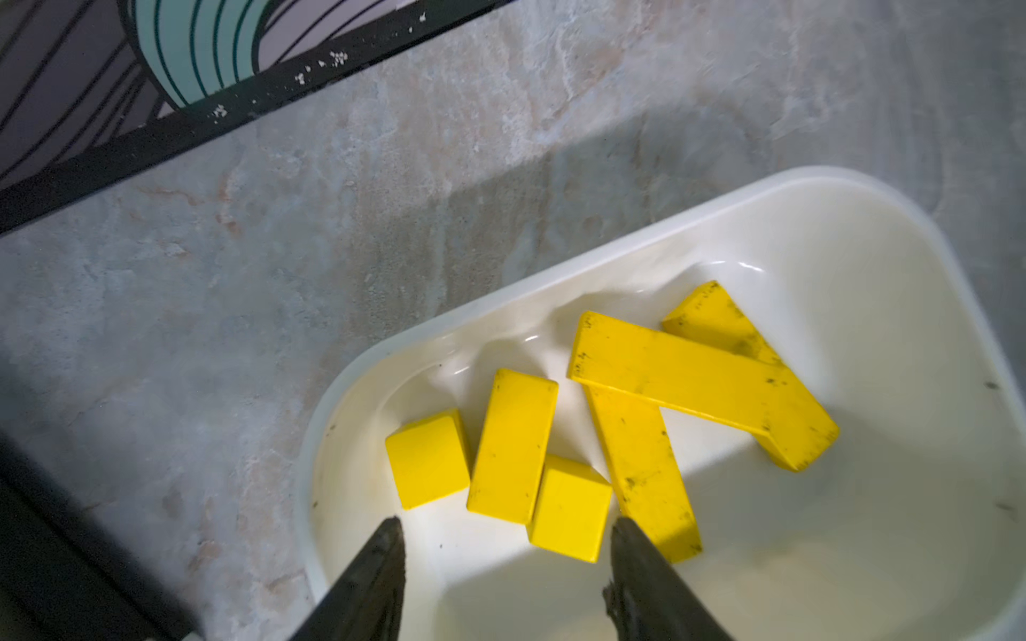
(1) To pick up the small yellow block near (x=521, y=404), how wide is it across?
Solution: approximately 28 mm
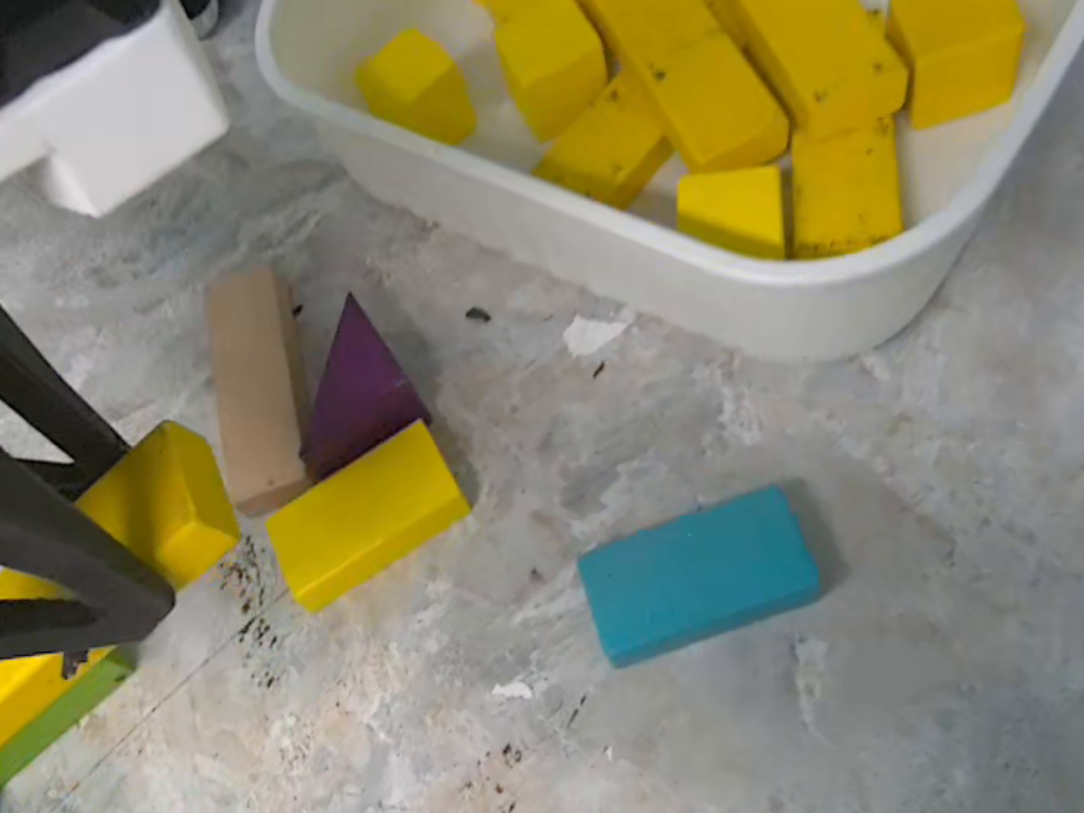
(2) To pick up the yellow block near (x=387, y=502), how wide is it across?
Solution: approximately 33 mm
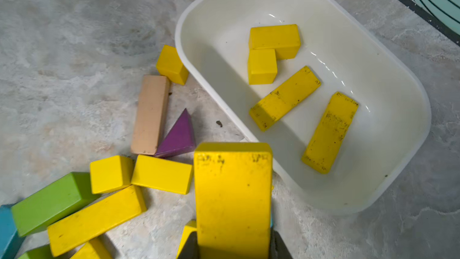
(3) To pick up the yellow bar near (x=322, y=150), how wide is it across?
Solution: approximately 32 mm
